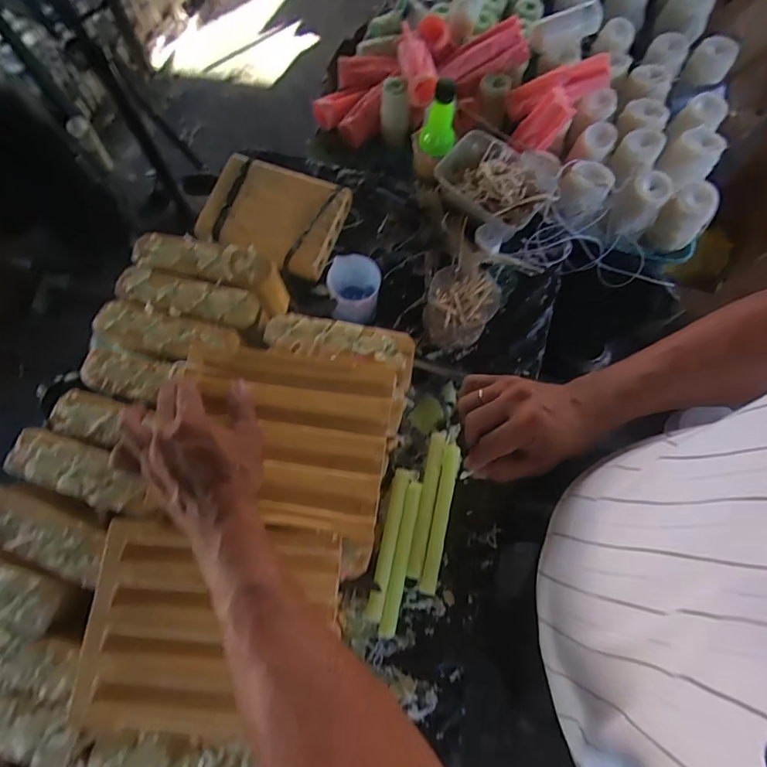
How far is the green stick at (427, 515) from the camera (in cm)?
61.9
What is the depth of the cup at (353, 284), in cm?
67.4
